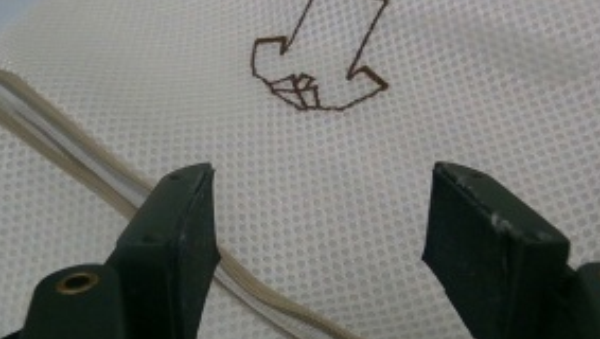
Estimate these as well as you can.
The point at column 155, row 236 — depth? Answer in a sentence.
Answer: The depth of the point at column 155, row 236 is 7.3 centimetres.
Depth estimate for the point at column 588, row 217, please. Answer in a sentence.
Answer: Measured from the camera, the point at column 588, row 217 is 15.0 centimetres away.
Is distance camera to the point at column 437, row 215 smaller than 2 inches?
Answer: No
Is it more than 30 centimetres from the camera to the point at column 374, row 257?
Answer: No
